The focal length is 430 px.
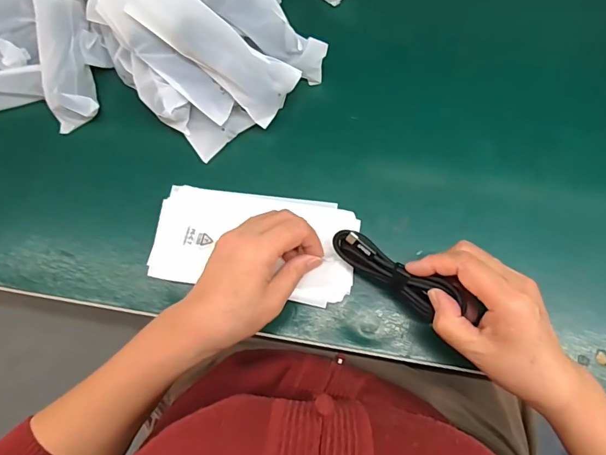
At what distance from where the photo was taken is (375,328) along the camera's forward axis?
37.7cm

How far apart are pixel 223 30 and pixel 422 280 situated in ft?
0.90

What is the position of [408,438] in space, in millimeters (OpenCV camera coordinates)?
(58, 114, 237)

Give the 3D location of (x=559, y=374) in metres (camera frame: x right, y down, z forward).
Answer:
(0.174, 0.100, 0.289)

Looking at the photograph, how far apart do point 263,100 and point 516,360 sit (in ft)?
0.97

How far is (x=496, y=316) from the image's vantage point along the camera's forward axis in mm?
287

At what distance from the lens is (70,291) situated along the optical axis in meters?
0.41

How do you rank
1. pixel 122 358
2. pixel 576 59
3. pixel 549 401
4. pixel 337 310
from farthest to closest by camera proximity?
pixel 576 59, pixel 337 310, pixel 122 358, pixel 549 401

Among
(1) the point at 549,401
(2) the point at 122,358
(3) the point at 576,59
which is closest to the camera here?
(1) the point at 549,401

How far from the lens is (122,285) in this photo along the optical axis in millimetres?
402

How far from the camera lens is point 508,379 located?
11.62 inches

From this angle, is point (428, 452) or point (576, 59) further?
point (576, 59)

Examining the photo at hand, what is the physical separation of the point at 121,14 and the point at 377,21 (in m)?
0.27

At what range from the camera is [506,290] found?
285mm

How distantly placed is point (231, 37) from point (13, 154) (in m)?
0.27

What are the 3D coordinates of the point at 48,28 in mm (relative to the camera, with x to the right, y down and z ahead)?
(-242, -190, 410)

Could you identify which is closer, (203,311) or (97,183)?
(203,311)

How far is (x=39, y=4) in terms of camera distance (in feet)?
1.34

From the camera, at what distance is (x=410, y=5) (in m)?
0.48

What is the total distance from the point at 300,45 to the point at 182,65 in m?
0.11

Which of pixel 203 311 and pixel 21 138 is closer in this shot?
pixel 203 311

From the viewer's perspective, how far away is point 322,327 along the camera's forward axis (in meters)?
0.38

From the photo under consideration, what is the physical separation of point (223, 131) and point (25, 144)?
8.47 inches
